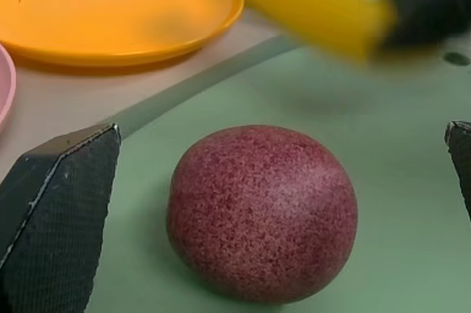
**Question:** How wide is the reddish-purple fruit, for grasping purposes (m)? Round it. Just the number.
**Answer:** 0.06

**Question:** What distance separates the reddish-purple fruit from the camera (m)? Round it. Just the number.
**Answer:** 0.14

